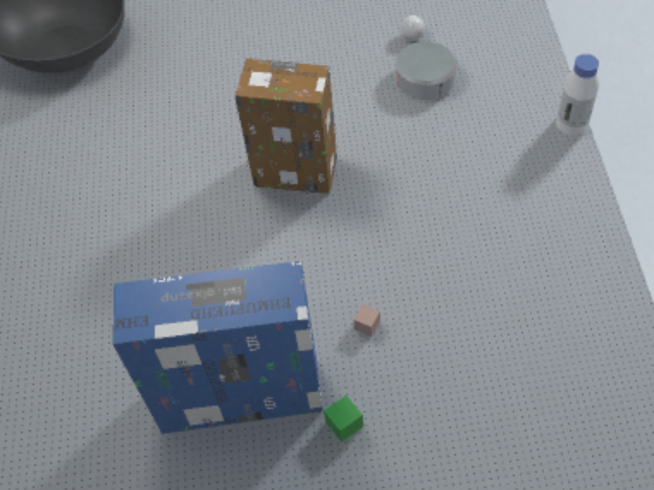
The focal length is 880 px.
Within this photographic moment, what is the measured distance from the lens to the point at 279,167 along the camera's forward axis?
1.106 m

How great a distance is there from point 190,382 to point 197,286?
0.105 meters

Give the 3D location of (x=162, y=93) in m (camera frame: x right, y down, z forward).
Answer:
(-0.222, -0.205, 1.254)

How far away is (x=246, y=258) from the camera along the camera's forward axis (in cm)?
108.1

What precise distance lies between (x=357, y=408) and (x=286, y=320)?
17.4 centimetres

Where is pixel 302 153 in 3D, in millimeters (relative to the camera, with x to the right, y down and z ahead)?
(-29, -109, 1078)

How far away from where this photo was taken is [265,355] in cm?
84.1

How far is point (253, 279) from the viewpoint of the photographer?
0.827 meters

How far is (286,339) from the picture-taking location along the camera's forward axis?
2.696 ft

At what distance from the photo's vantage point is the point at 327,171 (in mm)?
1098

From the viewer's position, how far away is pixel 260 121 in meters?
1.045

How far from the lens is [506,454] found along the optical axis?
907 millimetres
